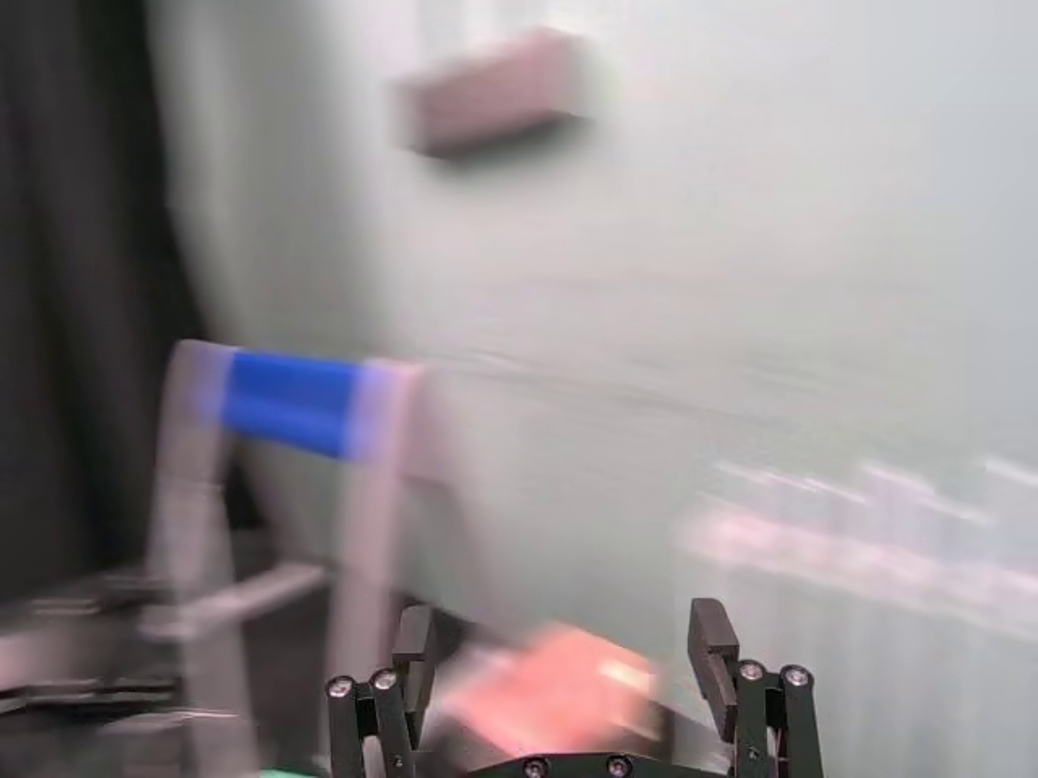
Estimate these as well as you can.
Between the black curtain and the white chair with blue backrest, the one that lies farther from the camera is the black curtain.
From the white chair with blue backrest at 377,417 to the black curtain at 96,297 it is 75 cm.
